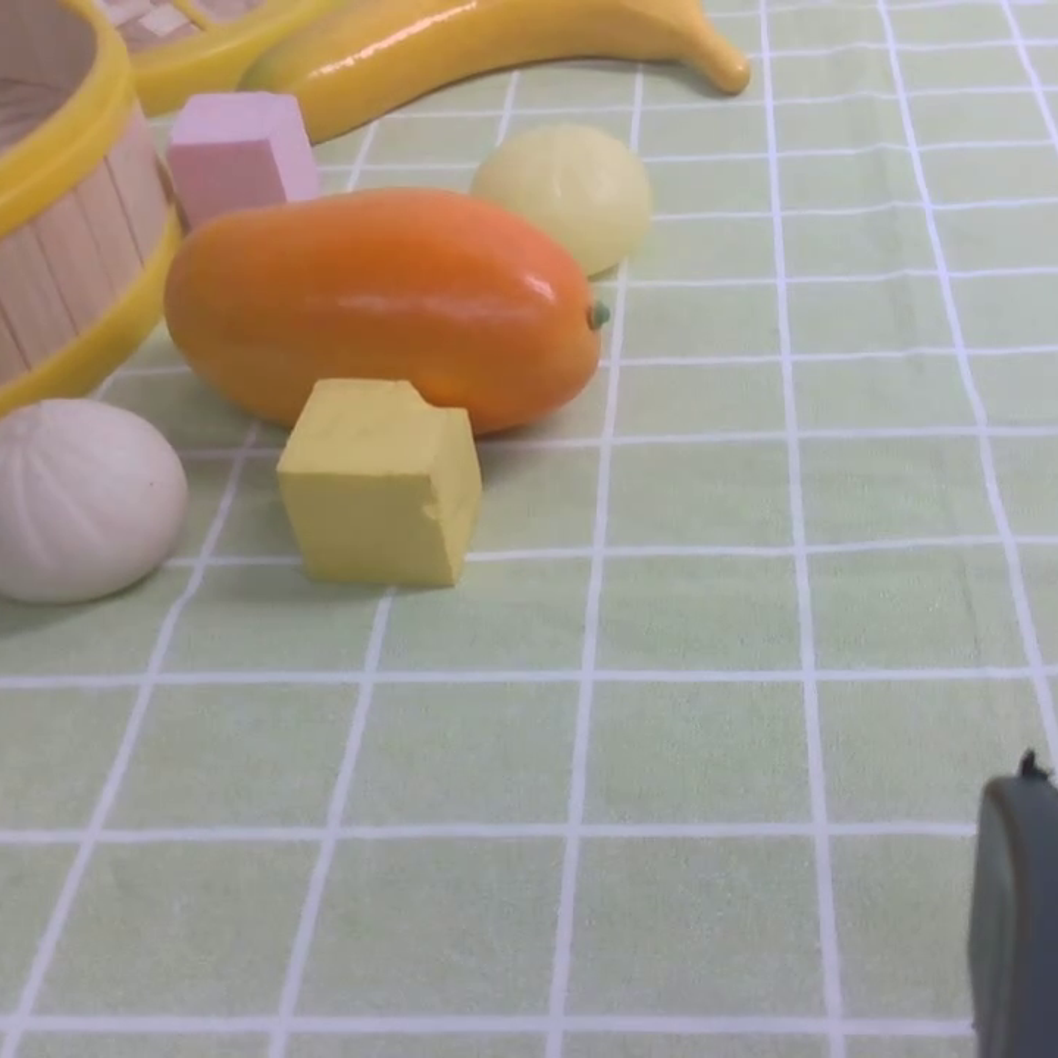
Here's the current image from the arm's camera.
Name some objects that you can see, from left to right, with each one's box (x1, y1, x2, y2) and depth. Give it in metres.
- pink block: [168, 93, 319, 228]; 0.407 m
- yellow cube: [278, 379, 482, 586]; 0.292 m
- white round object: [470, 123, 652, 276]; 0.387 m

